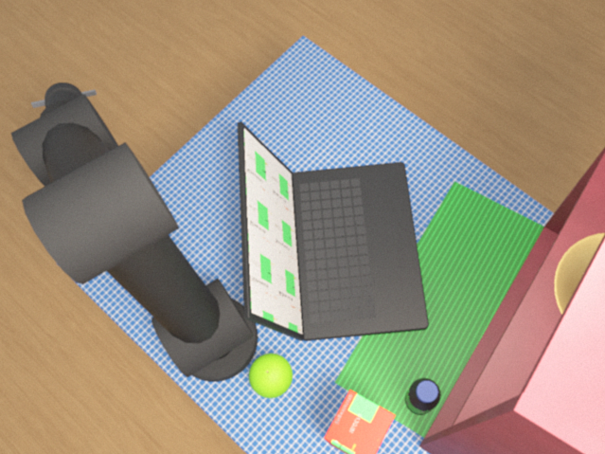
Question: Give the depth of the box at <359, 427> relative to the camera. Use mm.
Answer: roughly 756 mm

Question: Depth estimate for the bottle at <422, 396>, please. Use mm.
Answer: roughly 852 mm

Question: Determine whether the surface at <58, 221> is positioned farther from the camera than the laptop at <328, 247>. (yes/no)
Answer: no

Question: For this photo, is the surface at <104, 289> or the surface at <147, 270> closer to the camera?
Answer: the surface at <147, 270>

